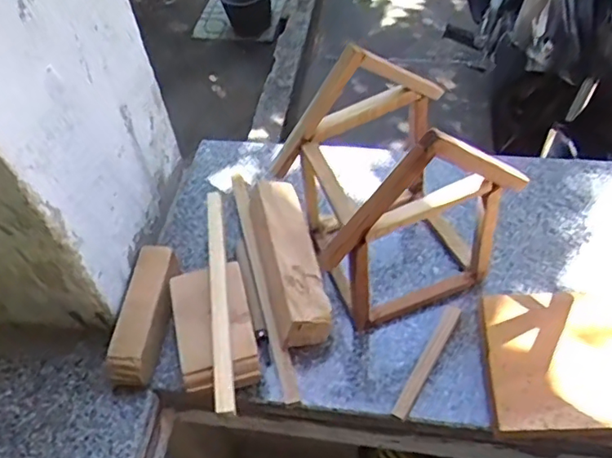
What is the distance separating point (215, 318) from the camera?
455 mm

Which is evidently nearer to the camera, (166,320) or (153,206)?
(166,320)

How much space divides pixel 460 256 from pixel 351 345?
0.14 metres

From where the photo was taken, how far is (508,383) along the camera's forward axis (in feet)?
1.43

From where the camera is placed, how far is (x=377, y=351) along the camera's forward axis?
1.593 ft

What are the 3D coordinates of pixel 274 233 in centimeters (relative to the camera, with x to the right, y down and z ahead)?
(-2.8, 0.4, 51.3)

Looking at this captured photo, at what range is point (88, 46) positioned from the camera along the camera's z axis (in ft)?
1.37

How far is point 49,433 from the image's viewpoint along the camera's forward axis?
461mm

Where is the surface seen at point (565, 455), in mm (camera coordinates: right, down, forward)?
(203, 178, 453)

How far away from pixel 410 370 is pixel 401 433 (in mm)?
50

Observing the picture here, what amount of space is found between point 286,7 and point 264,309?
2280 mm

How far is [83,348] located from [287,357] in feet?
0.59

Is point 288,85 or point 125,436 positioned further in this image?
point 288,85

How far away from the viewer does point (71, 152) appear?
40.6 cm

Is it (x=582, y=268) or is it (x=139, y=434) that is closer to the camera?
(x=139, y=434)

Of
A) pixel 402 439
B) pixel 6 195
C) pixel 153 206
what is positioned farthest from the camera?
pixel 153 206

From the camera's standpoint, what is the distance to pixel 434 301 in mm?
506

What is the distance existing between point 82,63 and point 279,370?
27.7 cm

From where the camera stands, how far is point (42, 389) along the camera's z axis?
48.4 cm

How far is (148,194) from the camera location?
540 mm

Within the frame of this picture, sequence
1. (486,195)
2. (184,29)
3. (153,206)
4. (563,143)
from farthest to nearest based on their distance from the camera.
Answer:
1. (184,29)
2. (563,143)
3. (153,206)
4. (486,195)

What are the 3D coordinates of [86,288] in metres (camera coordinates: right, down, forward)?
(-0.171, 0.047, 0.449)

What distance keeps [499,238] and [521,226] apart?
0.03m
